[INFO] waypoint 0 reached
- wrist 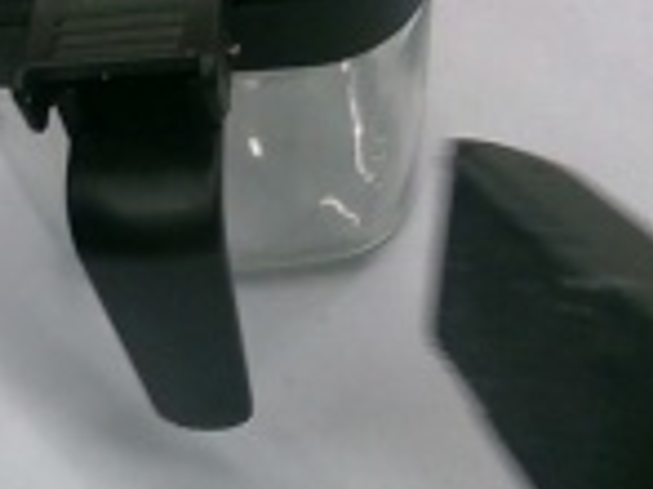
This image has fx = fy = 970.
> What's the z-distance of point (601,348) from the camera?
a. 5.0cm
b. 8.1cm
b. 8.1cm
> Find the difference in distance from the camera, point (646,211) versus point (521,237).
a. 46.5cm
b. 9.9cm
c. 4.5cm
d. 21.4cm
b. 9.9cm
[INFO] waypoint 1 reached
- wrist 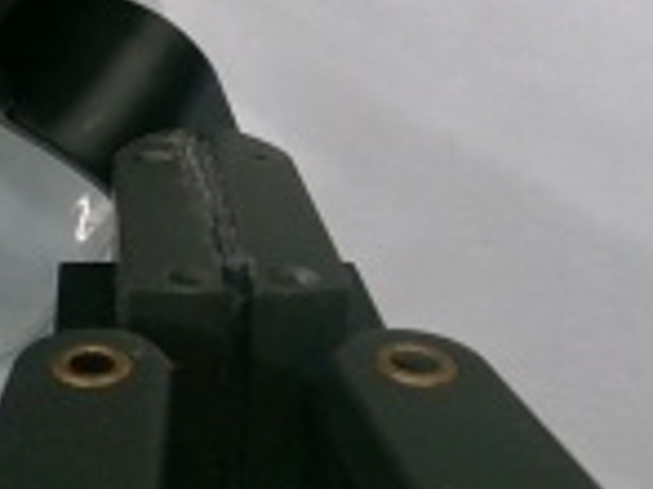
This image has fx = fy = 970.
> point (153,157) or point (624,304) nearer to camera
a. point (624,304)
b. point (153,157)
b. point (153,157)
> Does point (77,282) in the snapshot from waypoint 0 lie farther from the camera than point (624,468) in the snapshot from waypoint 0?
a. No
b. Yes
b. Yes
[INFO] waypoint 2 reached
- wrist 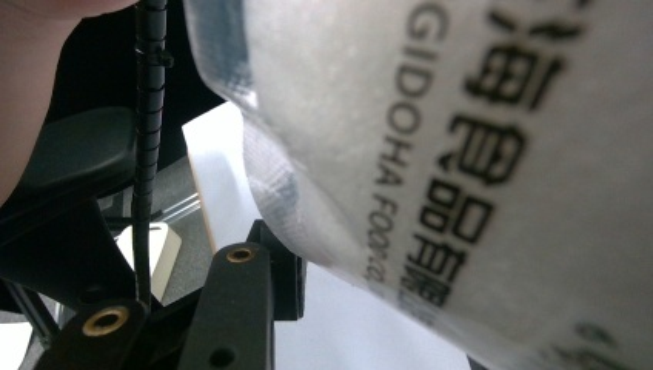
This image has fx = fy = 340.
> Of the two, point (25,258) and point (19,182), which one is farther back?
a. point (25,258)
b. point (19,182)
a. point (25,258)
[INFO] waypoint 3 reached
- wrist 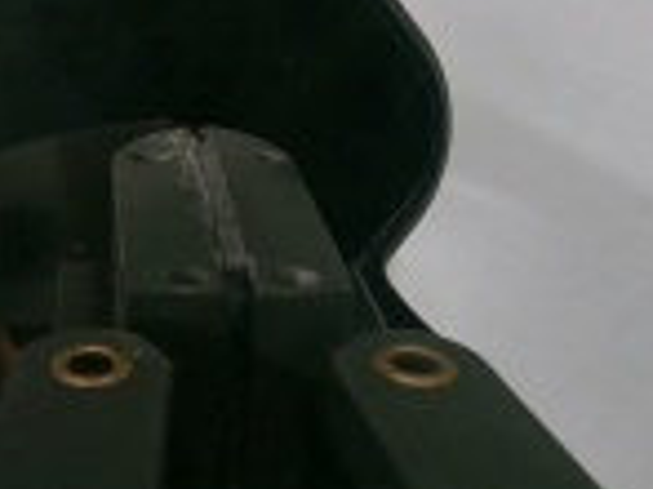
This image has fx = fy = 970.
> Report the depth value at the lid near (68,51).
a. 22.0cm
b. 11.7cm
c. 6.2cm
b. 11.7cm
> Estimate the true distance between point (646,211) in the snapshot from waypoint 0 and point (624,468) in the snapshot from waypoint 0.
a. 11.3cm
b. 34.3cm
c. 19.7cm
a. 11.3cm
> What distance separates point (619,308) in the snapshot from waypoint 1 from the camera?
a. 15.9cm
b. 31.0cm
a. 15.9cm
